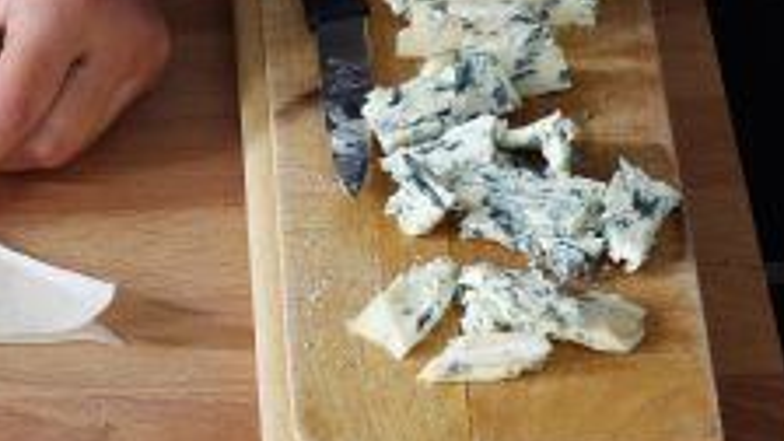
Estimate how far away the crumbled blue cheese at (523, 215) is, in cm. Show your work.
Opposite edges: (458, 224), (604, 224)
Physical size ~ 5.5 cm
Apparent size = 604 - 458 = 146 px
Focal length ~ 3050 px
Depth = focal length * physical size / apparent size = 3050 * 5.5 / 146 = 114.9 cm
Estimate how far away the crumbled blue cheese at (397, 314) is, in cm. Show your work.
Opposite edges: (372, 345), (456, 262)
Physical size ~ 4.3 cm
Apparent size = sqrt((456 - 372)**2 + (345 - 262)**2) = 118 px
Depth = focal length * physical size / apparent size = 3050 * 4.3 / 118 = 111.1 cm
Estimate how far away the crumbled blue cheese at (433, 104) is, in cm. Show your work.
Opposite edges: (365, 122), (512, 75)
Physical size ~ 6.0 cm
Apparent size = sqrt((512 - 365)**2 + (122 - 75)**2) = 154 px
Depth = focal length * physical size / apparent size = 3050 * 6.0 / 154 = 118.8 cm
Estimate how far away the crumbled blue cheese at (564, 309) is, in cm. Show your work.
Opposite edges: (459, 295), (646, 323)
Physical size ~ 6.7 cm
Apparent size = sqrt((646 - 459)**2 + (323 - 295)**2) = 189 px
Depth = focal length * physical size / apparent size = 3050 * 6.7 / 189 = 108.1 cm
